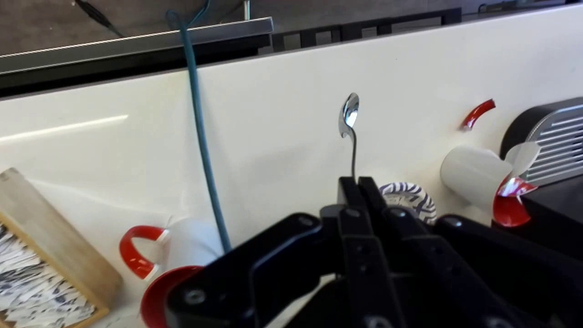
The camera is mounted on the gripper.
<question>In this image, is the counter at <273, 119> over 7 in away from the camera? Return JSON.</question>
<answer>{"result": true}</answer>
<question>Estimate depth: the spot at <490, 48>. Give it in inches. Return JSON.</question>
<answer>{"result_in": 17.8}</answer>
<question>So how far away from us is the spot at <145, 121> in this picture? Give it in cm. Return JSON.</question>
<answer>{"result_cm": 37.3}</answer>
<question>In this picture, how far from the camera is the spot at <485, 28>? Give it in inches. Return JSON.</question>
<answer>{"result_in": 17.3}</answer>
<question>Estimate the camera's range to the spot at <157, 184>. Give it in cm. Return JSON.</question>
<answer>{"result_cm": 39.9}</answer>
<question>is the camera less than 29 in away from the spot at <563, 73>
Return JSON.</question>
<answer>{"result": true}</answer>
